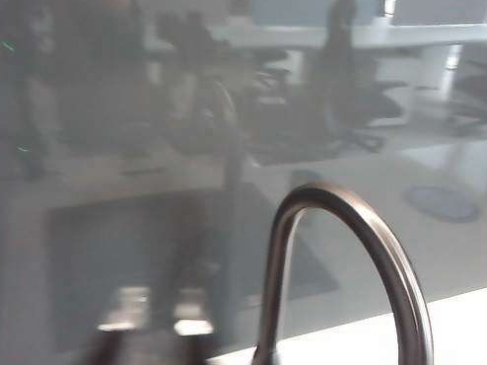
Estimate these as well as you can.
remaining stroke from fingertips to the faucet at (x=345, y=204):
0.224 m
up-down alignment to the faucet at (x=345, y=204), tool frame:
down by 0.150 m
